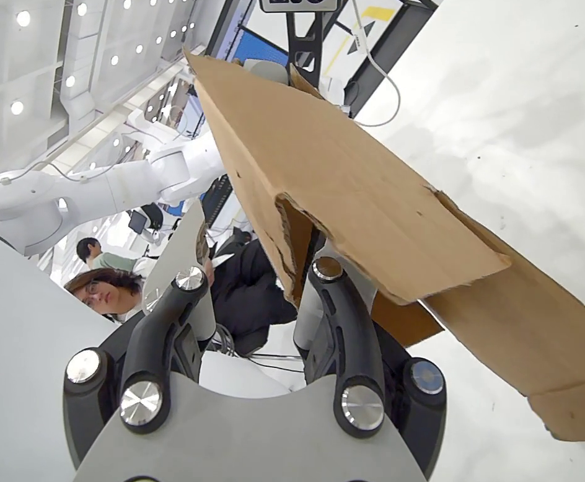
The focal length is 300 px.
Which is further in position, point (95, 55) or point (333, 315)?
point (95, 55)

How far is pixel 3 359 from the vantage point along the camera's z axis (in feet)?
0.917

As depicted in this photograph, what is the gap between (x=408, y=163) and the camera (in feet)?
1.340

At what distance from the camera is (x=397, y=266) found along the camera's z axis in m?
0.081

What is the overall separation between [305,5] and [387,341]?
0.252 metres

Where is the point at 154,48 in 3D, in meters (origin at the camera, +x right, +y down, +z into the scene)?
(-2.556, -3.471, 4.726)

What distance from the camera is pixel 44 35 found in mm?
2916

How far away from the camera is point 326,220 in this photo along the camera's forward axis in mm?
84

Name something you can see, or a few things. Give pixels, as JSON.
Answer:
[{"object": "carton panel", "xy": [332, 175]}]

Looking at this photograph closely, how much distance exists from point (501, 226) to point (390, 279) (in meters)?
0.243

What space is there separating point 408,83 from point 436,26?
0.343ft

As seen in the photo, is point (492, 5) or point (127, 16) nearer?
point (492, 5)

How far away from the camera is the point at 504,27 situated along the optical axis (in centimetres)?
32.0

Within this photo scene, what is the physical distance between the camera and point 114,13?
370.5 cm

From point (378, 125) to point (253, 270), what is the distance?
2.958 ft

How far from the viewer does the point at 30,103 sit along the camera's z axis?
10.659 feet

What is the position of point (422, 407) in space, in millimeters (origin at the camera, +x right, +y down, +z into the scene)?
(28, 36, 71)
